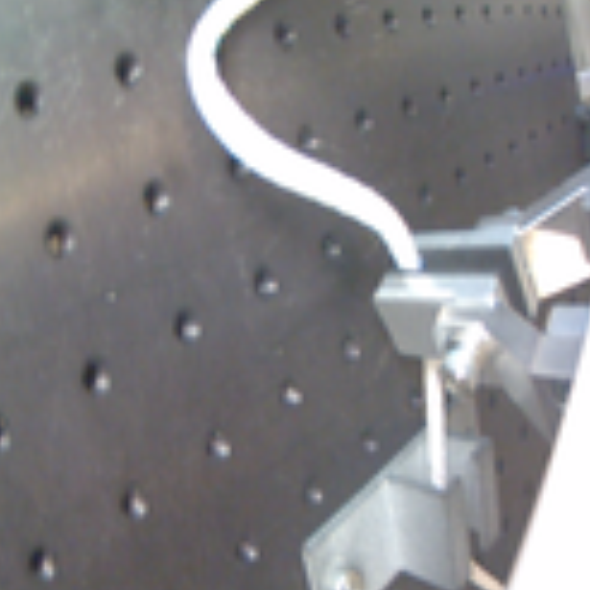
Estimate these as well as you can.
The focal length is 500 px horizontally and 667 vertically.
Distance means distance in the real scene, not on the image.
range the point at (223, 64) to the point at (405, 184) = 7.3 cm
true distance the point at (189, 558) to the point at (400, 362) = 8.5 cm
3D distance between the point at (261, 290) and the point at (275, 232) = 1.2 cm
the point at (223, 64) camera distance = 12.7 cm
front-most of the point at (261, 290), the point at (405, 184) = The point at (261, 290)
